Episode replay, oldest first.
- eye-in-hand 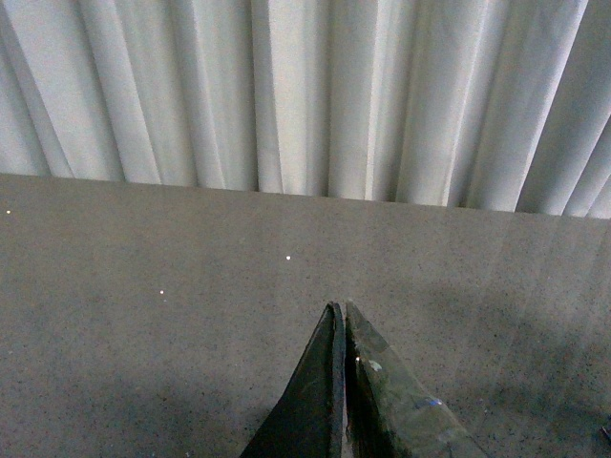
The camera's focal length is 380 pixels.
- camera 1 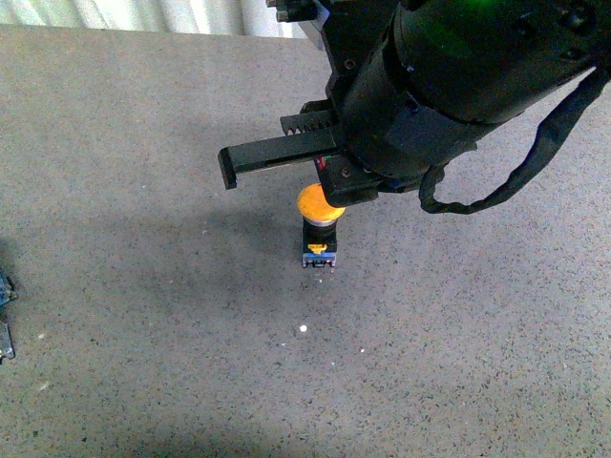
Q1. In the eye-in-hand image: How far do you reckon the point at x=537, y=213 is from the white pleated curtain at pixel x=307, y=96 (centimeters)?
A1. 43.9 centimetres.

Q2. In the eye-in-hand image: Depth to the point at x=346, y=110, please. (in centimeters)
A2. 59.5 centimetres.

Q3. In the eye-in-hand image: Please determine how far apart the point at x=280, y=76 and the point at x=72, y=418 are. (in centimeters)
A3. 49.5 centimetres.

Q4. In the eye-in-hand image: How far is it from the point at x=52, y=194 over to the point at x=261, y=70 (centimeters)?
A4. 47.7 centimetres.

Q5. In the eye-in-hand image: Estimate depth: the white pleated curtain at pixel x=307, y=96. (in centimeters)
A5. 60.6 centimetres.

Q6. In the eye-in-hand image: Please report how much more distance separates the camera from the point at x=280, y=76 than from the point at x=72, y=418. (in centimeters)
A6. 24.2 centimetres.

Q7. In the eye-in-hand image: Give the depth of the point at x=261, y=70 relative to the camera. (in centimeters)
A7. 57.5 centimetres.

